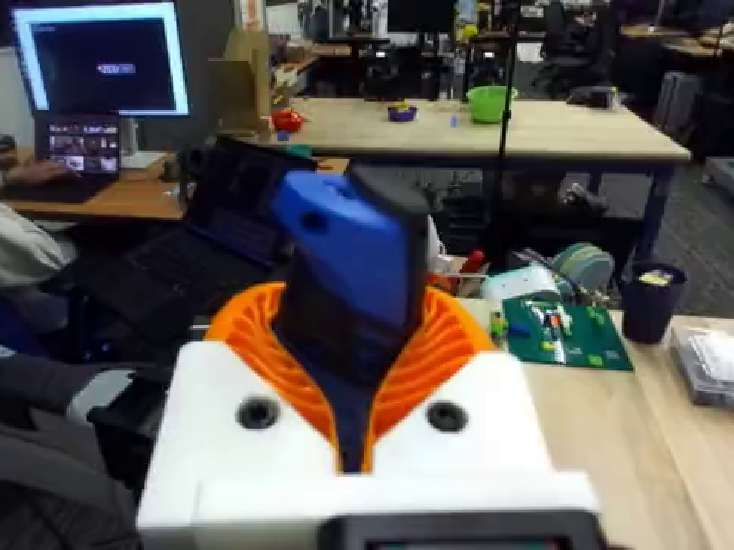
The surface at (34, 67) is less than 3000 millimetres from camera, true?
yes
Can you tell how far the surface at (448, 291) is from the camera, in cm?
Maybe 108.4 centimetres.
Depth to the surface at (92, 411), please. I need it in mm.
It's 402 millimetres away.
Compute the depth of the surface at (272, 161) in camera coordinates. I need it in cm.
105.7 centimetres or so.
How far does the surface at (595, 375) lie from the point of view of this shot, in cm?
That's 76.6 centimetres.
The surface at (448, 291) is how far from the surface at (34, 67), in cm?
Roughly 169.5 centimetres.
